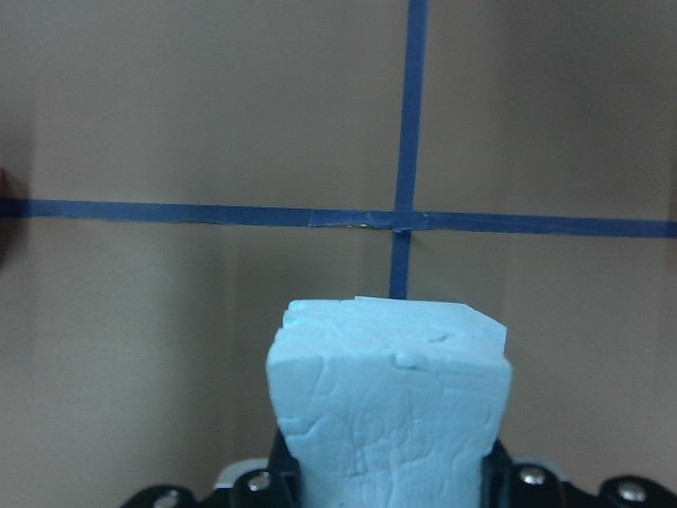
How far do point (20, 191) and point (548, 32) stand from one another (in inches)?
11.16

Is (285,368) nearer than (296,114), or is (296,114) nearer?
(285,368)

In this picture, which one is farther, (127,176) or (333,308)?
(127,176)

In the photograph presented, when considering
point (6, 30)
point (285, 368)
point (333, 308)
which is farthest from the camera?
point (6, 30)

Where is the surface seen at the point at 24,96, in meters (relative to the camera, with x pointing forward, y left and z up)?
(0.244, 0.158, 0.079)

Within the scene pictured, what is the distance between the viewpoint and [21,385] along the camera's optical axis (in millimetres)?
254

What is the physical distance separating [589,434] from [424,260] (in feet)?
0.452

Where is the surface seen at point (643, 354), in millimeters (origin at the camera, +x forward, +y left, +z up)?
(275, -170, -55)

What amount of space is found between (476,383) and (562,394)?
0.586 feet

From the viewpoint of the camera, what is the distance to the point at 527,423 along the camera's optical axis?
0.274m

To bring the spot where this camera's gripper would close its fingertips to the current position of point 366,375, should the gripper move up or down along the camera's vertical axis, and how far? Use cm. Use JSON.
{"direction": "up", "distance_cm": 2.7}

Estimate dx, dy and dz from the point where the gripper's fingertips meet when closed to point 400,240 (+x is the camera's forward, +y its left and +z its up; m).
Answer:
(0.101, -0.019, 0.066)

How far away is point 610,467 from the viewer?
27.9cm

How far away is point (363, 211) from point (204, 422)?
5.55 inches

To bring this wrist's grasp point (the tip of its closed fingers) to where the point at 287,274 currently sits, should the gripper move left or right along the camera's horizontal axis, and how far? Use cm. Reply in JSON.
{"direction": "left", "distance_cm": 4.1}

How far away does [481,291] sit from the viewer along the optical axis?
0.266 metres

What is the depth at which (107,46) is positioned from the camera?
24.4 cm

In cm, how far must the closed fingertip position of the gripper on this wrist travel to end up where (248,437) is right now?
12.8

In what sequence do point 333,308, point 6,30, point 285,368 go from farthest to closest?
point 6,30 → point 333,308 → point 285,368

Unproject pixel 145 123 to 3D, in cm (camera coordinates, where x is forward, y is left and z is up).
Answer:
(24.8, 9.9, 6.7)

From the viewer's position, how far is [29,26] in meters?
0.241

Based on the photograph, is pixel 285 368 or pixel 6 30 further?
pixel 6 30

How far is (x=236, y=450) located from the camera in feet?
0.868

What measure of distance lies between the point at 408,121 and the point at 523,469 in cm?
18.8

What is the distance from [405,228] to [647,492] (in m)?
0.174

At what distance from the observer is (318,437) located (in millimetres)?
126

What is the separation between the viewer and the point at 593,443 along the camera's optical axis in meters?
0.277
